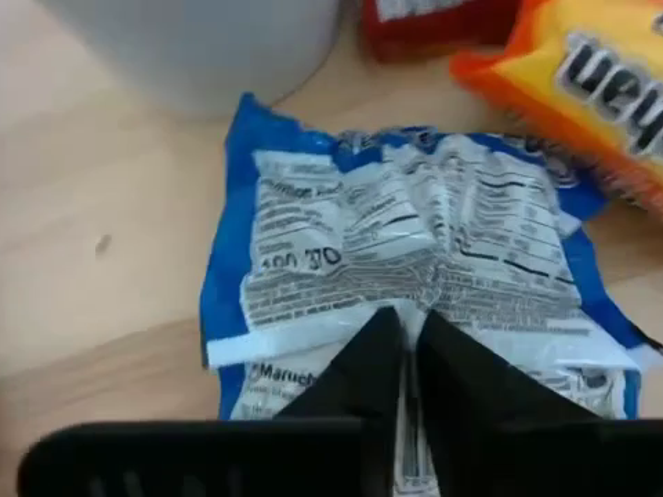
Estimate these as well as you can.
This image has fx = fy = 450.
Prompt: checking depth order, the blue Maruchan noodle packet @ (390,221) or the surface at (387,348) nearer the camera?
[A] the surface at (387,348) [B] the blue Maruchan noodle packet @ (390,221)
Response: A

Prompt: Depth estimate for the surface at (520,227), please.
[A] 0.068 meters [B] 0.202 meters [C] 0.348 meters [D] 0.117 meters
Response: D

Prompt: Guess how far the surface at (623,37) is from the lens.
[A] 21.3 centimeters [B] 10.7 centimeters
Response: B

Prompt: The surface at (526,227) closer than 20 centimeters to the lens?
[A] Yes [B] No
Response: A

